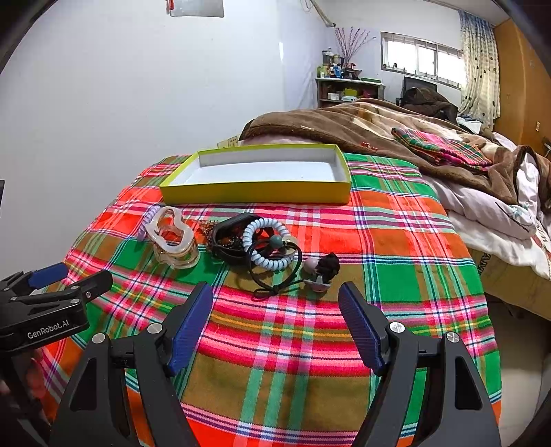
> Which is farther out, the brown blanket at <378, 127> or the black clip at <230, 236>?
The brown blanket
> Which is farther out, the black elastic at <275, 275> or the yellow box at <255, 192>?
The yellow box
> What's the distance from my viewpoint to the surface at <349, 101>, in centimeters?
About 188.6 cm
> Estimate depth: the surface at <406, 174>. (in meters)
About 0.329 m
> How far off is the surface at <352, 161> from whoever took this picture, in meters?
About 0.371 m
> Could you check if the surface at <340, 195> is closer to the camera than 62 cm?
Yes
